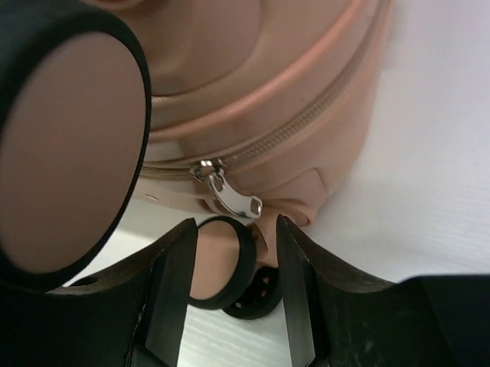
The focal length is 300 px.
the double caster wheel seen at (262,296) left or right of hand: Right.
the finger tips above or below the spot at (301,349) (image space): Above.
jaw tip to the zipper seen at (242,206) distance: 10 mm.
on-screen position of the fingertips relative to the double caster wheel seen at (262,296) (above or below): Above.
